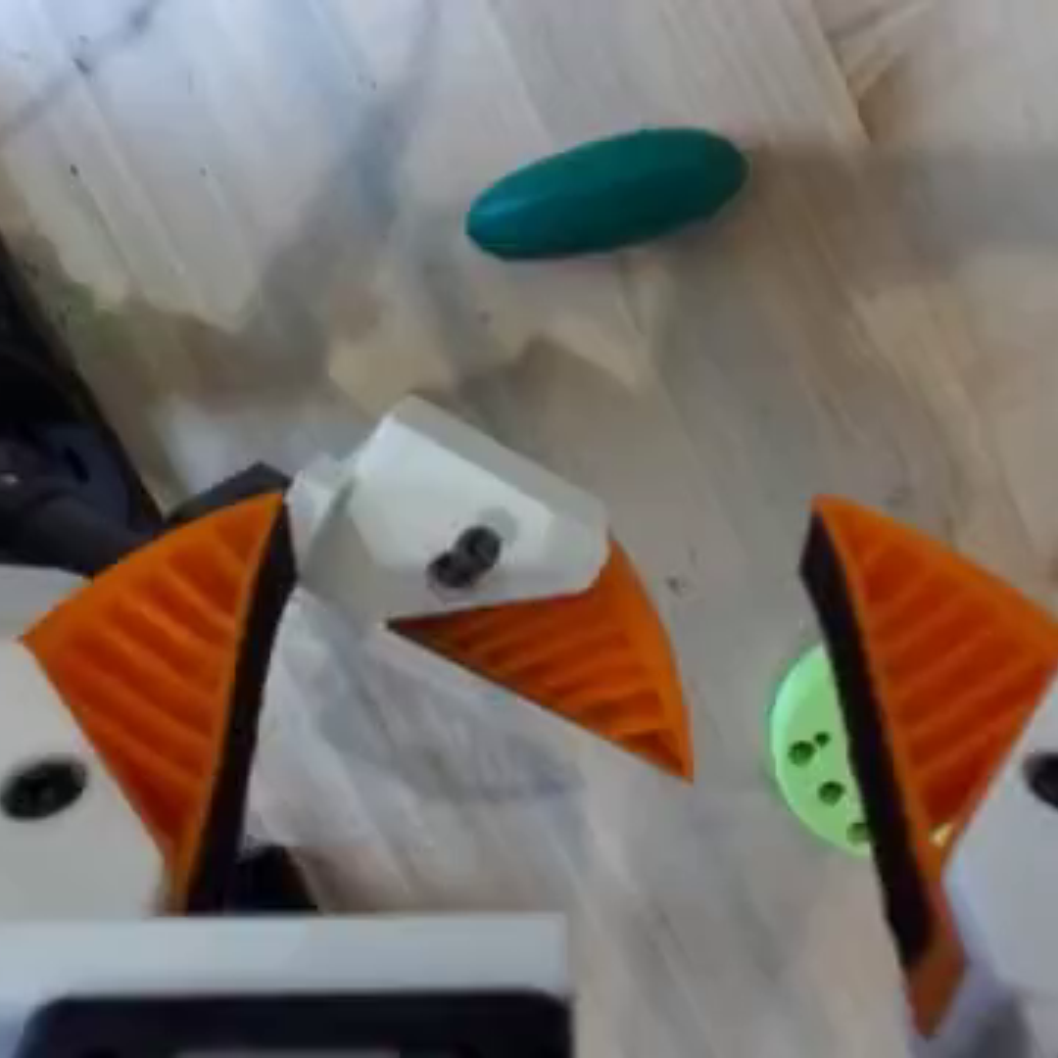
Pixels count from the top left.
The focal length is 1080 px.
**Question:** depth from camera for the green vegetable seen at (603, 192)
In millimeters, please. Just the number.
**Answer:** 327

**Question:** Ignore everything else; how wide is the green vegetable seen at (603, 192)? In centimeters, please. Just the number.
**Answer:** 3.3

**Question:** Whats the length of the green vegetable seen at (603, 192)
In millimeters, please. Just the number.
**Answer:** 90

